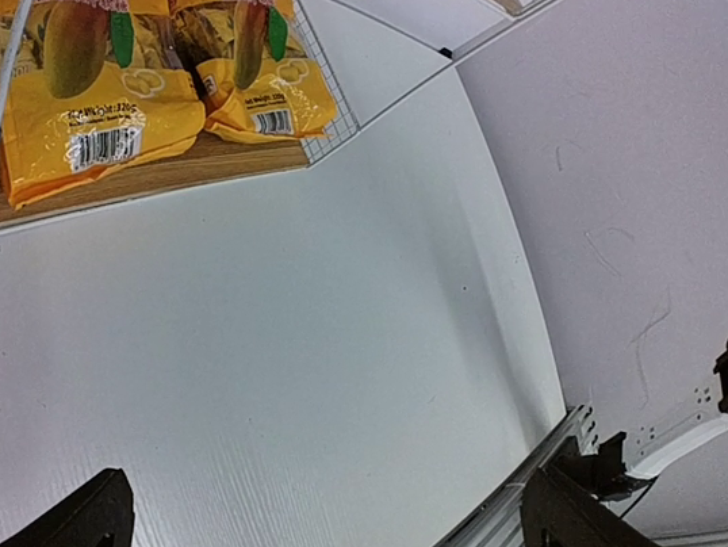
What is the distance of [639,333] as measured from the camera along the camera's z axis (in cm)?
69.5

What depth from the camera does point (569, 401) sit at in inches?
30.82

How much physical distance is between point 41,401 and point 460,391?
431mm

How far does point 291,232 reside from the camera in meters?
0.40

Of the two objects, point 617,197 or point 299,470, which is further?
point 617,197

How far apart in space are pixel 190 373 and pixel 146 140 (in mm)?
157

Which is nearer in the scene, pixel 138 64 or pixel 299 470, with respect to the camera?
pixel 138 64

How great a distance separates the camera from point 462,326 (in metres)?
0.56

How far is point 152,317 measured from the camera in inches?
11.33

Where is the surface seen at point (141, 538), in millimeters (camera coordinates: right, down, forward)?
(-136, 167, 232)

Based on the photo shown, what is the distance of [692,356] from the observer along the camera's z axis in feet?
2.08

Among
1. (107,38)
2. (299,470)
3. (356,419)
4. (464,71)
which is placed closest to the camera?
(107,38)

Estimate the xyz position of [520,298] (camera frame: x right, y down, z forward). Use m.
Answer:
(0.251, 0.041, 0.714)

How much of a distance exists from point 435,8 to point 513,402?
660 mm

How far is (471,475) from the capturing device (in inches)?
19.38

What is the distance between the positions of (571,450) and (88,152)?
75.9 cm

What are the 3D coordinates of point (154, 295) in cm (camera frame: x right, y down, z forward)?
(-14.3, 1.6, 29.3)

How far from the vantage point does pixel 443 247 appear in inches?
22.91

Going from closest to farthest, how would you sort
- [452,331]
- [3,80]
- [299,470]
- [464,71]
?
[3,80] < [299,470] < [452,331] < [464,71]

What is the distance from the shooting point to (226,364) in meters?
0.32

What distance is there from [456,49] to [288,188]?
652 mm

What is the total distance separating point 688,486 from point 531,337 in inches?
17.11

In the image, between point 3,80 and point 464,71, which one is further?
point 464,71
